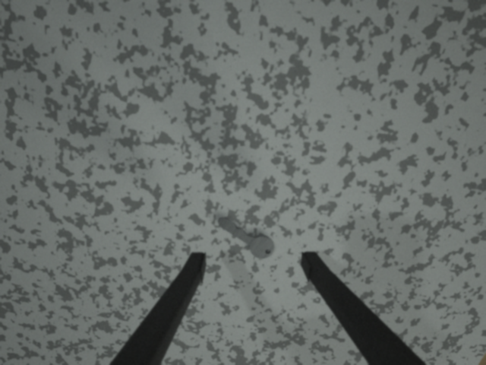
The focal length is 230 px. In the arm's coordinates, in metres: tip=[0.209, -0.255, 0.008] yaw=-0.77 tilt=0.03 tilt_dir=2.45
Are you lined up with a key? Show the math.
Key: pixel (254, 242)
Spot straight below the gripper: (252, 233)
Offset right in the picture ≈ 0.001 m
Offset up in the picture ≈ -0.006 m
Picture right, in the arm's axes = (cos(yaw), sin(yaw)) = (cos(-0.77), sin(-0.77)) = (0.718, -0.696)
Picture up, in the arm's axes = (-sin(yaw), cos(yaw)) = (0.696, 0.718)
Move = offset right · picture right + offset up · picture up = 0.001 · (0.718, -0.696) + (-0.006) · (0.696, 0.718) = (-0.003, -0.005) m
New position = tip + move = (0.209, -0.255) + (-0.003, -0.005) = (0.206, -0.260) m
Length of the move = √((-0.003)² + (-0.005)²) = 0.006 m
Lined up (within 0.02 m)? 0.006 < 0.02, so yes
